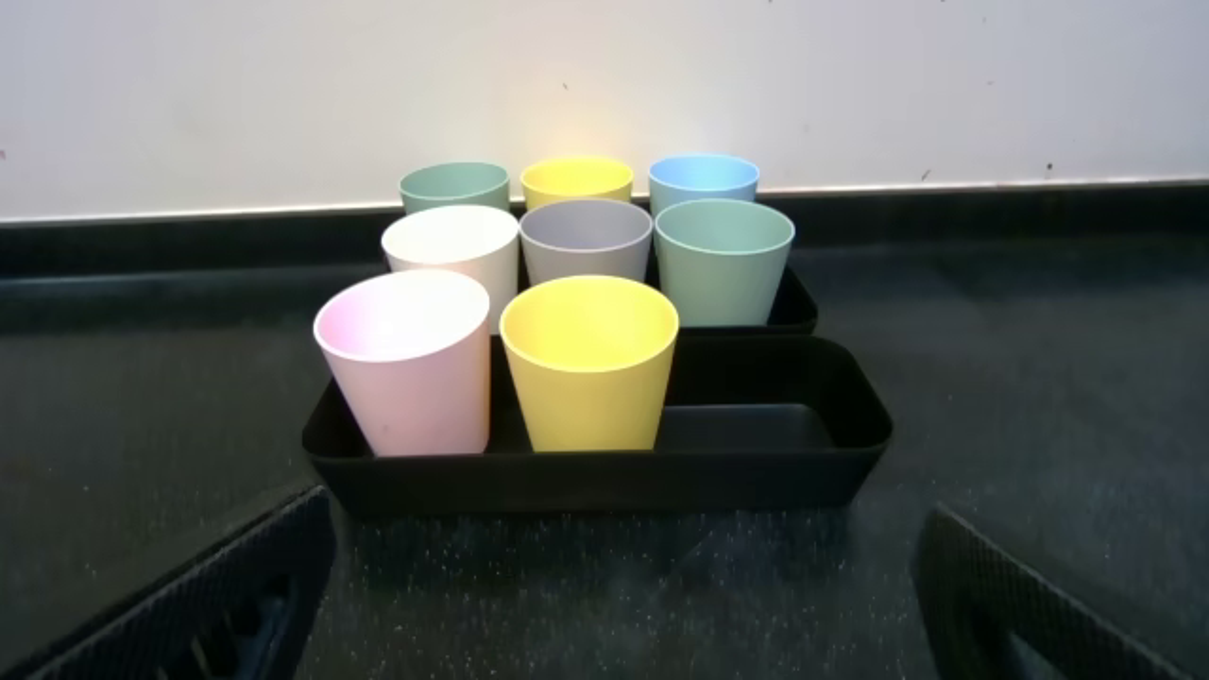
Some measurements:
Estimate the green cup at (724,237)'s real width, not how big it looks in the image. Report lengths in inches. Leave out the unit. 2.6
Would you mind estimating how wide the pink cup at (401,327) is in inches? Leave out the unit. 2.6
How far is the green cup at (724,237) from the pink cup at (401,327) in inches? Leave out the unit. 7.5
